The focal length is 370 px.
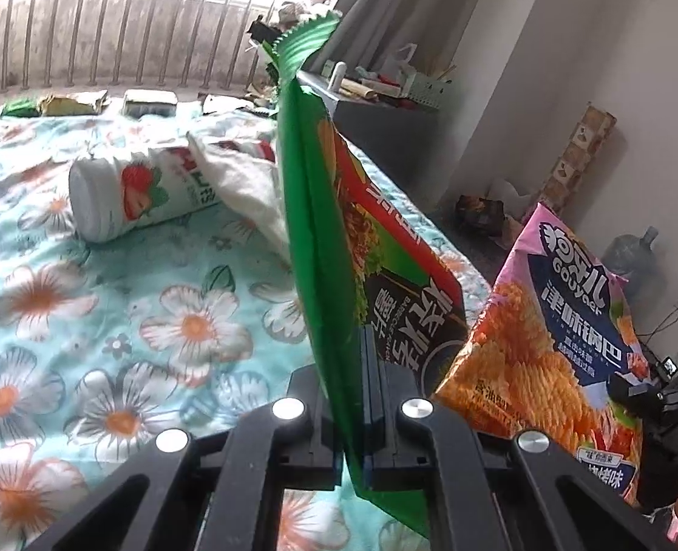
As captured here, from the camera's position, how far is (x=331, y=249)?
0.250 feet

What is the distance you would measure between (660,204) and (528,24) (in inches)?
40.91

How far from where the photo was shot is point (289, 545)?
140 mm

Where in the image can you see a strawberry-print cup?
[140,191]

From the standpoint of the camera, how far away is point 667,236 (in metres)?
1.250

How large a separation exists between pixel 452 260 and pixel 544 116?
1.739 metres

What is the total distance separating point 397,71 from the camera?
4.422 feet

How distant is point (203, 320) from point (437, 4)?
5.436 feet

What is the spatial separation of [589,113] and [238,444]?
1.827 metres

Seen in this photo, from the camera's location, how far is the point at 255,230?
31.5cm

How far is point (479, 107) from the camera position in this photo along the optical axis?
4.475 ft

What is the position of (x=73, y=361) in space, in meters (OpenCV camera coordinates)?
(-0.153, 0.053, 0.171)

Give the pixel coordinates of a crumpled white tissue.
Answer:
(249, 188)

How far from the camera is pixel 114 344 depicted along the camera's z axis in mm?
191

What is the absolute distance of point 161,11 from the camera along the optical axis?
1553mm

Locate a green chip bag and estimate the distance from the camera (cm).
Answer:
(319,236), 7.4 cm

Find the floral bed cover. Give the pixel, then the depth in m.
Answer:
(49, 321), 0.181 m

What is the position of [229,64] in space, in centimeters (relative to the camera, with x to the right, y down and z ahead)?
(-71.0, -132.0, 201.9)

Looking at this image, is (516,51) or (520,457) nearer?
(520,457)

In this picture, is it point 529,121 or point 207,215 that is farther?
point 529,121

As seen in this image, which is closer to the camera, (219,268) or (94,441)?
(94,441)

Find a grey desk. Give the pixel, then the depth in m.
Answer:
(383,109), 1.218 m
